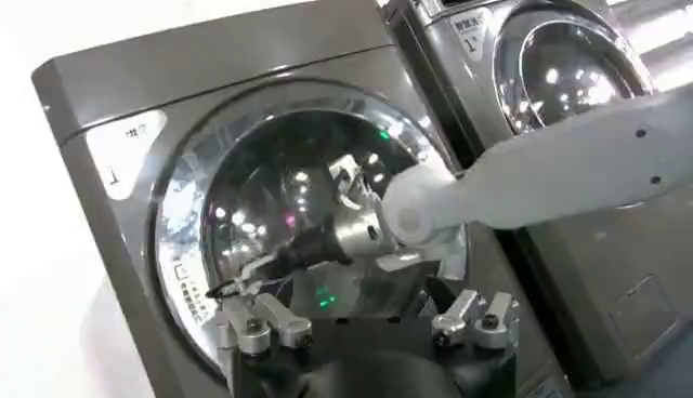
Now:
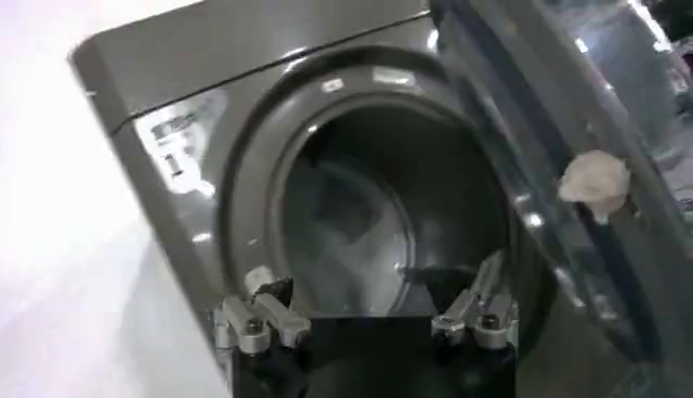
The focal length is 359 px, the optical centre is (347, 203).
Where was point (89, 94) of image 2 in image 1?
[45, 108]
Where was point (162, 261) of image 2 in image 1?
[99, 256]
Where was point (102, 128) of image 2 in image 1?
[54, 139]
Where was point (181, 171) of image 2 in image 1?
[120, 179]
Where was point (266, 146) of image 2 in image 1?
[198, 161]
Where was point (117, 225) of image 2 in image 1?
[61, 223]
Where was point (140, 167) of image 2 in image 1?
[84, 173]
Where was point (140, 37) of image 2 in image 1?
[95, 61]
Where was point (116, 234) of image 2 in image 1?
[60, 231]
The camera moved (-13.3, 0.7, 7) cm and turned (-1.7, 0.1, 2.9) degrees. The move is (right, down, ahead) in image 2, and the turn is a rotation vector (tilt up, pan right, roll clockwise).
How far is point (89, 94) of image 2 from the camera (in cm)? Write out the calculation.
Match in image 1: (45, 108)
Lens distortion: small
Corrected for the turn = (45, 108) rotated by (1.7, -0.1, -2.9) degrees = (37, 112)
Shift in x = 37 − 89 = -52 px
Pixels from centre = 37 − 347 = -310 px
Depth = (focal length × move right − pixels from centre × move ahead) ÷ shift = (359 × (-13.3) − (-310) × 7) ÷ (-52) = (-4774.7 − (-2170)) ÷ (-52) = -2604.7 ÷ (-52) = 50.1 cm
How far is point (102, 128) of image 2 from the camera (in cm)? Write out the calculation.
Match in image 1: (54, 139)
Lens distortion: small
Corrected for the turn = (54, 139) rotated by (1.7, -0.1, -2.9) degrees = (48, 143)
Shift in x = 48 − 102 = -54 px
Pixels from centre = 48 − 347 = -299 px
Depth = (focal length × move right − pixels from centre × move ahead) ÷ shift = (359 × (-13.3) − (-299) × 7) ÷ (-54) = (-4774.7 − (-2093)) ÷ (-54) = -2681.7 ÷ (-54) = 49.7 cm
